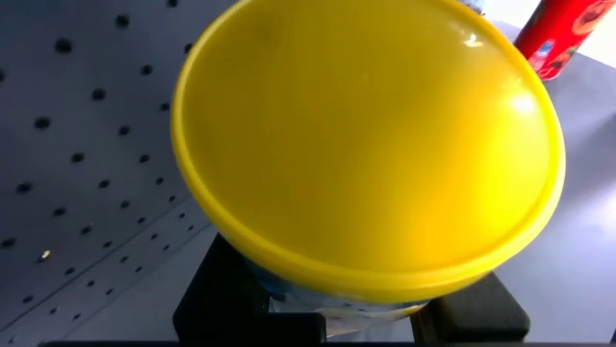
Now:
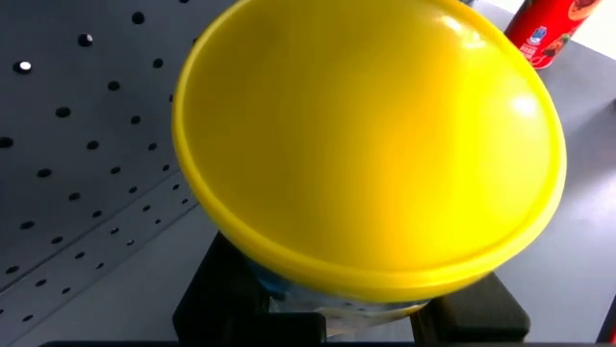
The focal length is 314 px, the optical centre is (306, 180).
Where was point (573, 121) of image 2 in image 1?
[578, 133]
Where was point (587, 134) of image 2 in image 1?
[596, 142]
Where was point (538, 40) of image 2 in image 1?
[545, 53]
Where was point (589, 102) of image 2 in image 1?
[597, 112]
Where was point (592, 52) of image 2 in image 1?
[599, 63]
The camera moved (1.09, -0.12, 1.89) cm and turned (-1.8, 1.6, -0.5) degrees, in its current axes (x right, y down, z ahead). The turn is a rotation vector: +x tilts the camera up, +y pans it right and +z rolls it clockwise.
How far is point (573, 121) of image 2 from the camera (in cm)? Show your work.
Same point in image 1: (578, 133)
Lens distortion: small
Without the rotation = (578, 133) rotated by (1.8, -1.6, 0.5) degrees = (565, 126)
Shift in x = 565 - 573 = -8 px, too small to triangulate
Depth ≈ 33.0 cm
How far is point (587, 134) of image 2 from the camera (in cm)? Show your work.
Same point in image 1: (596, 142)
Lens distortion: small
Without the rotation = (596, 142) rotated by (1.8, -1.6, 0.5) degrees = (582, 135)
Shift in x = 582 - 587 = -5 px, too small to triangulate
Depth ≈ 31.9 cm
